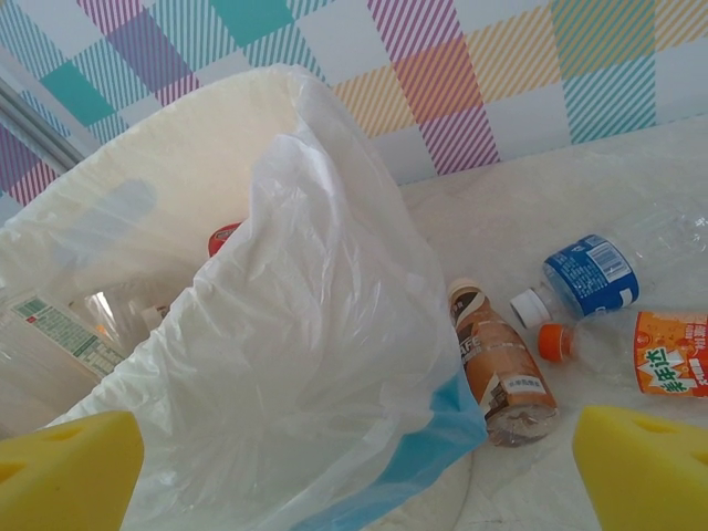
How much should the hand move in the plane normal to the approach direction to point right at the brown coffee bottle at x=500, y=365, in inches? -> right: 4.3 inches and down: 5.3 inches
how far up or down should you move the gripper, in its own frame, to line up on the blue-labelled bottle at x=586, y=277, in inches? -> down: 3.3 inches
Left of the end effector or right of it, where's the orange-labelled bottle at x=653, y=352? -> right
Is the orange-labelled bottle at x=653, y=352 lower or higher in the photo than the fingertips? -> higher
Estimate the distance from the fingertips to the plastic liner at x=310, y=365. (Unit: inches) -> 1.8 inches
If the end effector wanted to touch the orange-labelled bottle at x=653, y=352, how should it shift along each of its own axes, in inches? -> right: 8.0 inches, down: 4.2 inches and forward: 6.6 inches
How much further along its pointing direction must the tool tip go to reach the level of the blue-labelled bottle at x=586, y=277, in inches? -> 9.2 inches
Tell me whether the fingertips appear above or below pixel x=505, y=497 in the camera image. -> above
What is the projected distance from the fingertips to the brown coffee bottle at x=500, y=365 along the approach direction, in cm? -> 18.9 centimeters
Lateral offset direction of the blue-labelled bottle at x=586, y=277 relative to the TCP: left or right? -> right
